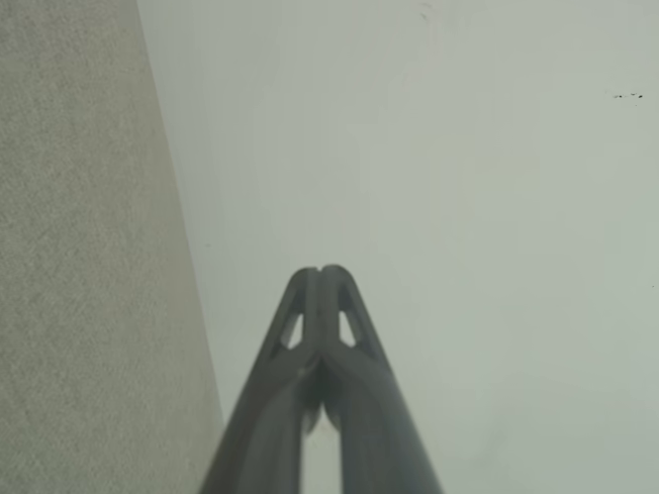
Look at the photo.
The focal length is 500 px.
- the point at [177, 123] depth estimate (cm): 60.4
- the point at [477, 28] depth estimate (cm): 54.6
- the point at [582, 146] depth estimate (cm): 62.0
